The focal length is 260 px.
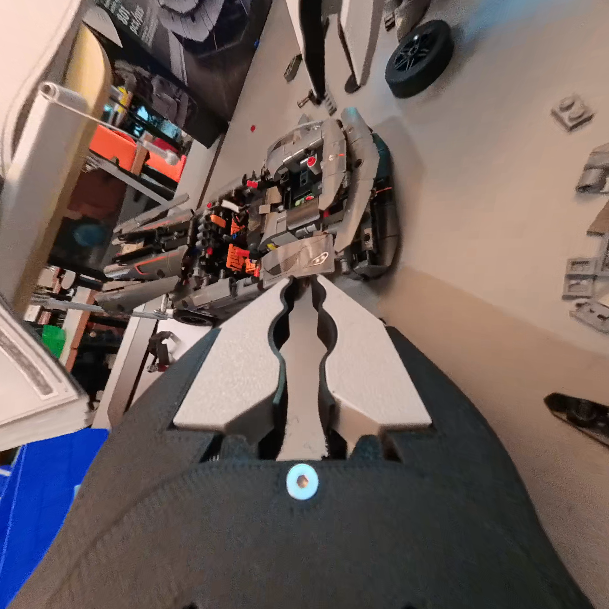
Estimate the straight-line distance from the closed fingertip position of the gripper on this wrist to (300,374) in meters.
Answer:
0.079

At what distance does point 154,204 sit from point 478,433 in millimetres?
1389

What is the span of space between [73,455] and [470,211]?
570mm

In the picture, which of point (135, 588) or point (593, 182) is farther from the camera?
point (593, 182)

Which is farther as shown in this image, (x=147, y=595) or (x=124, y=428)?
(x=124, y=428)

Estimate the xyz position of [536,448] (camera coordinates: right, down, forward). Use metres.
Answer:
(0.092, 0.057, 0.101)

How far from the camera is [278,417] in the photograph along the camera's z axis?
0.241 ft

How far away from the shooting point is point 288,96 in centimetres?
31.2

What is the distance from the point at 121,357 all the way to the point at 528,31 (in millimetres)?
672

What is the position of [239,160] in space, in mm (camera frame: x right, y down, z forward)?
(-93, -204, 363)

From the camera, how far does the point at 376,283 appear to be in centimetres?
16.8

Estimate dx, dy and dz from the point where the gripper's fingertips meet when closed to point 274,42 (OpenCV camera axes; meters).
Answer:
(-0.046, -0.380, 0.234)

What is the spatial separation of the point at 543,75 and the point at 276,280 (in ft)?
0.586

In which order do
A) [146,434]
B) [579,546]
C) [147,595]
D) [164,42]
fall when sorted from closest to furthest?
[147,595]
[146,434]
[579,546]
[164,42]

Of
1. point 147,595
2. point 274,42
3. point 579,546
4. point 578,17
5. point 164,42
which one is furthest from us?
point 274,42

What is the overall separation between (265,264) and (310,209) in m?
0.046

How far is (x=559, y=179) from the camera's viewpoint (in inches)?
4.62

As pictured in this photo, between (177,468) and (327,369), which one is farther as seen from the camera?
(327,369)

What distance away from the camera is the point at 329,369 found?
0.078 metres

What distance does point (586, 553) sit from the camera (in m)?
0.087

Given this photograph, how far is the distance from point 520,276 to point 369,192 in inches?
3.32

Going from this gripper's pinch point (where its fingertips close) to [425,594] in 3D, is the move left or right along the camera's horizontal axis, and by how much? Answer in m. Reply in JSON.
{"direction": "right", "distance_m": 0.017}

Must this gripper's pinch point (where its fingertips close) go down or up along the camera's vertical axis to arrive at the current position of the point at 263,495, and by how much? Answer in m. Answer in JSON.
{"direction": "down", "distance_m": 0.051}

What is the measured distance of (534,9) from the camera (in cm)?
14.3

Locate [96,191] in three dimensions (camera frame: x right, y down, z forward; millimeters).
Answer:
(-823, -447, 1010)

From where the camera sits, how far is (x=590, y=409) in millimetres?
90

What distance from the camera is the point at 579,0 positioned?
0.425 feet
